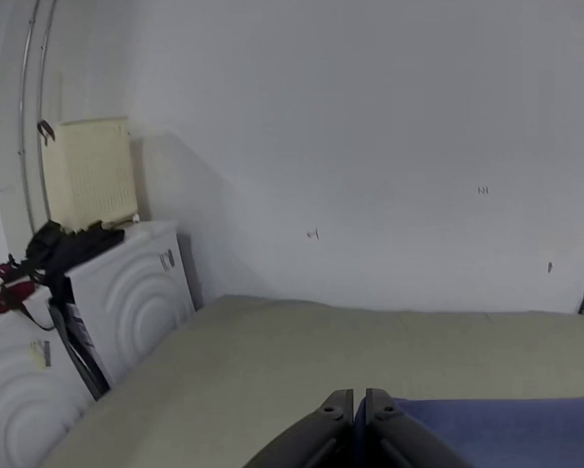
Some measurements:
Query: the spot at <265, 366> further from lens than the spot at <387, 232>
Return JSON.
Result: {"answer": false}
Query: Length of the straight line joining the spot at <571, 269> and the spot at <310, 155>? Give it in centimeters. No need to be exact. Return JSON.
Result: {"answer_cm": 118}
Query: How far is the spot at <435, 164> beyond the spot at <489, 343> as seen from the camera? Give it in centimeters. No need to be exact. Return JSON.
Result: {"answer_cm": 19}
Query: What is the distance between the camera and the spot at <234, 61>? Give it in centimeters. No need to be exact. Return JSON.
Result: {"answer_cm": 109}
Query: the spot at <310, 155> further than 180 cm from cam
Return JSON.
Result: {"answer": false}
